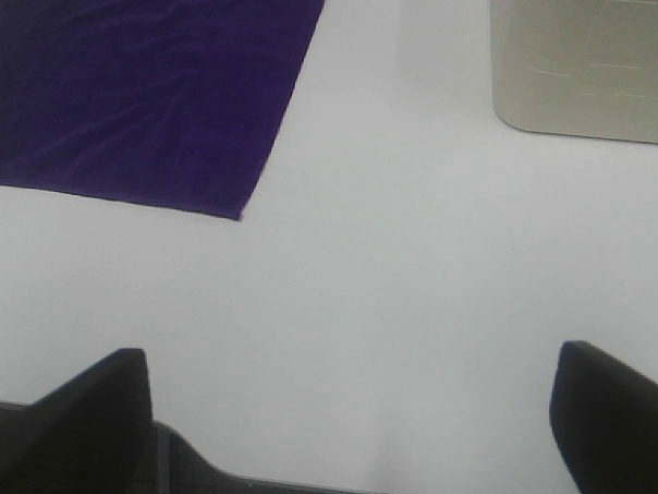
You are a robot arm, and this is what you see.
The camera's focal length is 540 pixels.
> Project the fingertip-to-towel @ (151, 99) vector onto the approach axis: how long is it? Answer in a sentence.
Along where the gripper points, the separation between its tips and the towel @ (151, 99) is 0.395m.
> Does the end effector have to travel left to line up with the towel @ (151, 99)? (Y/N)
Y
> wrist camera vertical offset from the tool axis to the towel @ (151, 99)
Answer in a sentence.
To line the gripper up with the towel @ (151, 99) in its own frame, it must move 0.018m up.
